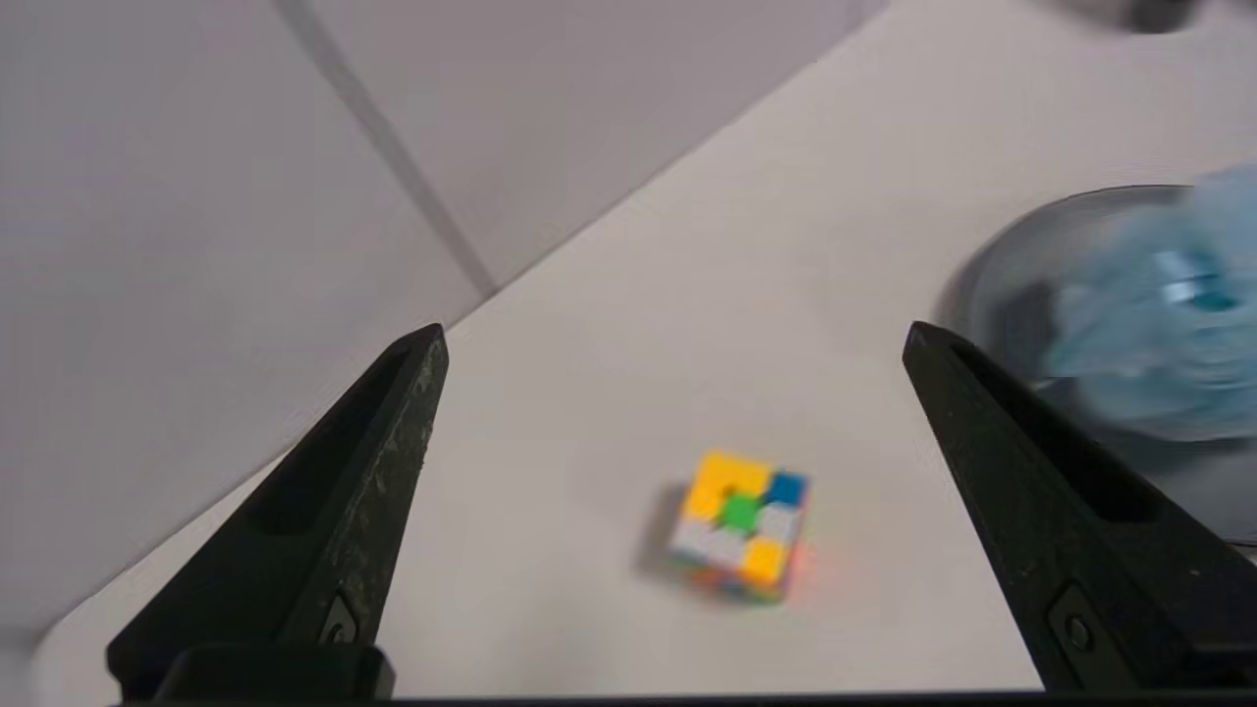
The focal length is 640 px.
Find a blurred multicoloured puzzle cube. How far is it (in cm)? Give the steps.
Position in the image: (741, 524)
Endpoints: (681, 504), (797, 542)
Size in pixels = √((797 − 681)² + (542 − 504)²) = 122 px
Actual size ≈ 5.9 cm
Distance = focal length × actual size ÷ size in pixels = 640 × 5.9 ÷ 122 = 31.0 cm
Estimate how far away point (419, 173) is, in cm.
41.5
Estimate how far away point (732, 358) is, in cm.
42.8
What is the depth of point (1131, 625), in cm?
6.8
